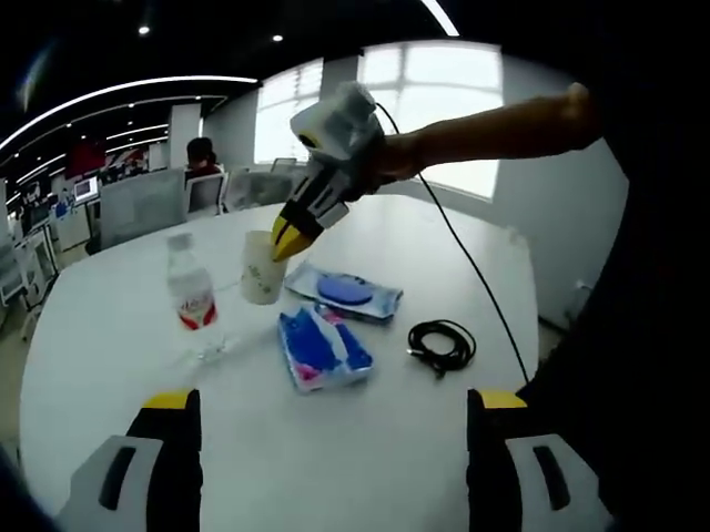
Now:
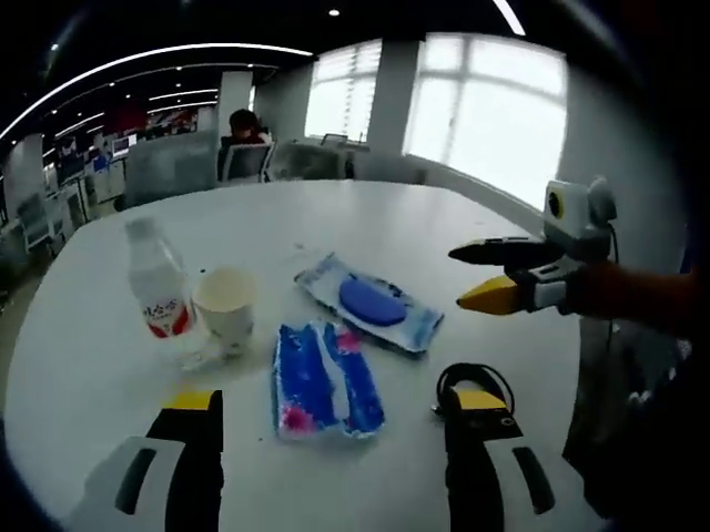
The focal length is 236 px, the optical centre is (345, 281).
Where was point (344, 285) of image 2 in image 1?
[319, 282]
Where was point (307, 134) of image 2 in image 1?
[257, 161]
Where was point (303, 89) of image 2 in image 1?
[249, 116]
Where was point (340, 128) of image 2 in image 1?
[288, 151]
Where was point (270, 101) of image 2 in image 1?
[218, 132]
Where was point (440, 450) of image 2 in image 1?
[422, 381]
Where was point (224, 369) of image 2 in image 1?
[241, 354]
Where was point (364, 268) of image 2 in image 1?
[332, 269]
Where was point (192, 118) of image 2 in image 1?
[144, 156]
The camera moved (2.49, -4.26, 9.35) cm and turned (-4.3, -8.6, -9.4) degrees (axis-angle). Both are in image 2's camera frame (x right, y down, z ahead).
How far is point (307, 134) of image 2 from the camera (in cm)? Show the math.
In image 1: (257, 161)
Lens distortion: too large to triangulate
Estimated depth ≈ 375.6 cm
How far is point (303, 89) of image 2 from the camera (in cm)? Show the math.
In image 1: (249, 116)
Lens distortion: too large to triangulate
Estimated depth ≈ 332.8 cm
